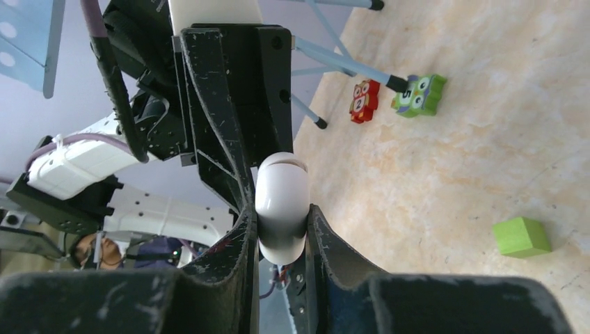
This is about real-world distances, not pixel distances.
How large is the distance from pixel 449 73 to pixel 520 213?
192mm

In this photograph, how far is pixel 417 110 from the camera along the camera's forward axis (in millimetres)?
383

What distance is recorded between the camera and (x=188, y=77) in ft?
0.587

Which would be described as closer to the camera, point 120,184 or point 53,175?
point 53,175

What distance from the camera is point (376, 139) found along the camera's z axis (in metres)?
0.469

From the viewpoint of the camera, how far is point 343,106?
1.930 feet

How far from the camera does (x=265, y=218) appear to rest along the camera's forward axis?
4.83 inches

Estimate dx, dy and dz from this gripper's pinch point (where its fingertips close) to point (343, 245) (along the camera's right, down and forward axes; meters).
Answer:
(0.019, 0.003, -0.056)

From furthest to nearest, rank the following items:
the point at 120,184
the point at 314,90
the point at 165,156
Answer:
the point at 314,90
the point at 120,184
the point at 165,156

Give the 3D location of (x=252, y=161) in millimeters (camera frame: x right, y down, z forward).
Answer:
(-31, -5, 224)

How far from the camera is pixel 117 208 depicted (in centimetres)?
45.1

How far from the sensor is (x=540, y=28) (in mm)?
280

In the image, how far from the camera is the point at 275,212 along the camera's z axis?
0.397 feet

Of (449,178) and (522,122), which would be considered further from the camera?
(449,178)

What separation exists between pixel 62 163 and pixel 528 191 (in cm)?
48.7

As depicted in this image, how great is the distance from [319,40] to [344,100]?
21.4 centimetres

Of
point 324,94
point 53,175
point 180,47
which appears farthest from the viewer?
point 324,94

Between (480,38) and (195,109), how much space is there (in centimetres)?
33.0

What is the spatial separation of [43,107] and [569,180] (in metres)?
0.901

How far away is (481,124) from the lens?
311 millimetres

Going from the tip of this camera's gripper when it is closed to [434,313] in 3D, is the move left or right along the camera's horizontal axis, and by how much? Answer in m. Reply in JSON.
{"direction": "right", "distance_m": 0.018}

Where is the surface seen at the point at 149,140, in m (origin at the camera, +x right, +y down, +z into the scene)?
(-0.145, -0.029, 0.299)

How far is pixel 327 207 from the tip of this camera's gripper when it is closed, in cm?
40.6

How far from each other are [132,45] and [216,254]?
0.705 feet

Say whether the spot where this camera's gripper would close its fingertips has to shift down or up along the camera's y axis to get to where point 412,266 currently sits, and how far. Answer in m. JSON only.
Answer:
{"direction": "down", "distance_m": 0.091}

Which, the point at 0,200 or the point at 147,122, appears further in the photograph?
the point at 0,200

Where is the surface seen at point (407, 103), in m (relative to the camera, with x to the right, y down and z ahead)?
(0.148, -0.086, 0.395)
